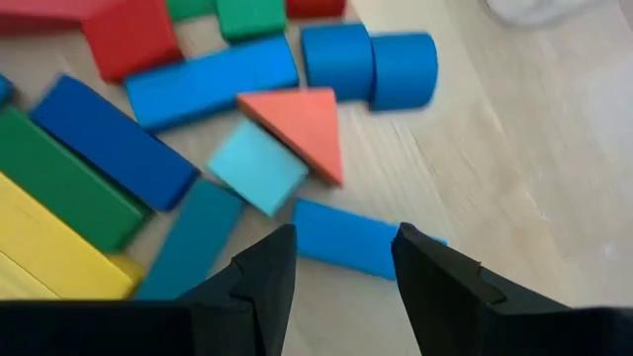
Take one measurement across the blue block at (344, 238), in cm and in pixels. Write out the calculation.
Actual size ~ 2.5 cm
Endpoints: (338, 265), (352, 212)
Size in pixels = sqrt((352 - 338)**2 + (265 - 212)**2) = 55 px
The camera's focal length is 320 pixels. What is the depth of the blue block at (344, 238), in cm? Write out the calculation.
Depth = focal length * actual size / size in pixels = 320 * 2.5 / 55 = 14.5 cm
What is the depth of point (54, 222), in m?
0.14
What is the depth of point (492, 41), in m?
0.17
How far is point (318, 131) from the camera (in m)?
0.14
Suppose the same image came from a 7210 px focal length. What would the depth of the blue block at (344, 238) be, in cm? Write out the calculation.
Depth = focal length * actual size / size in pixels = 7210 * 2.5 / 55 = 327.7 cm
